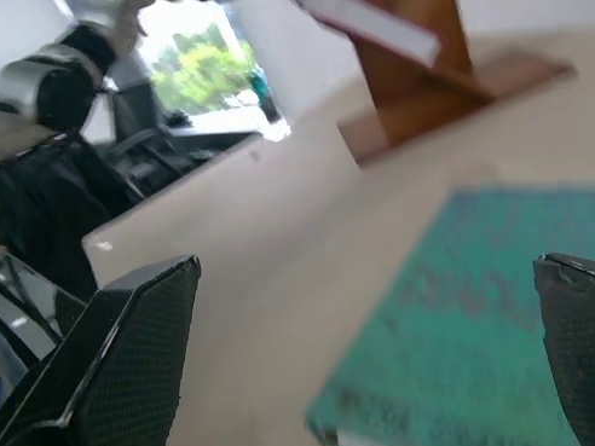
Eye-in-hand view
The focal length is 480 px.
does point column 411, row 413 sit further than 10 cm away from the lens
Yes or no? Yes
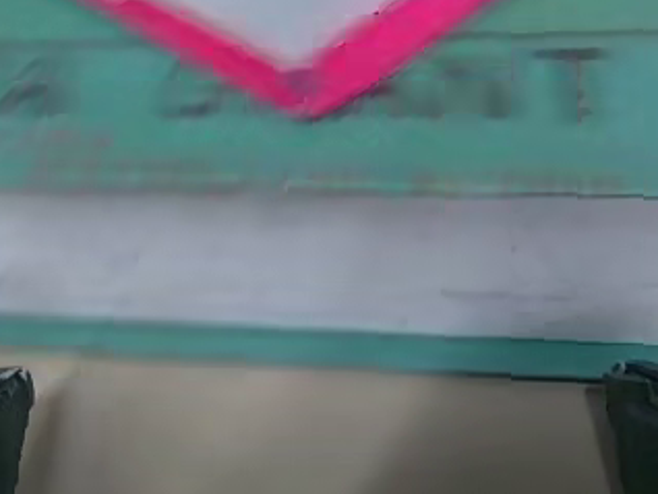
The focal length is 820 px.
does point column 352, row 488 sit further than 23 cm away from the lens
Yes or no? No
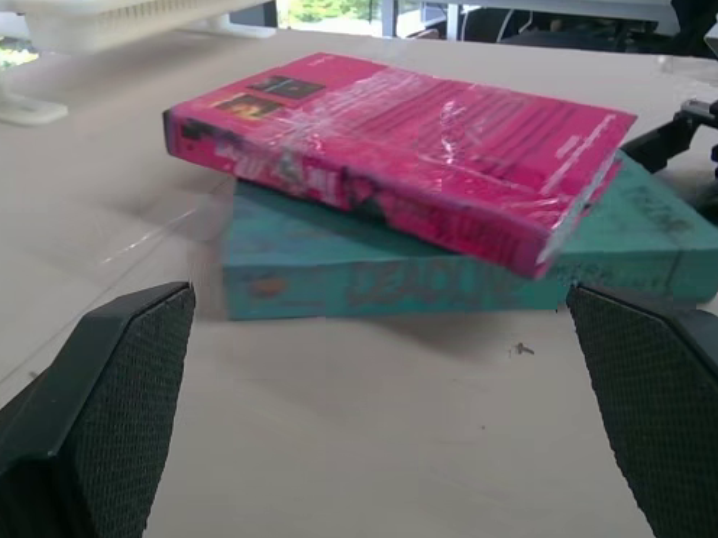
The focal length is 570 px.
does point column 259, row 378 sit further than 10 cm away from the lens
Yes or no? Yes
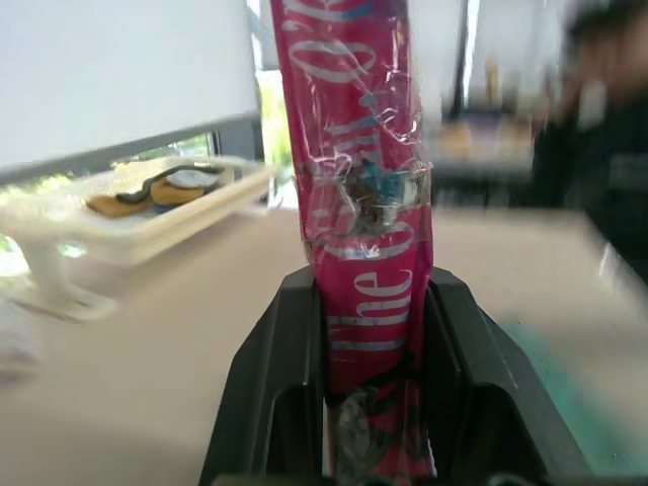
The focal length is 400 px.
does point column 303, row 305 sit further than 3.8 cm away from the lens
Yes or no? Yes
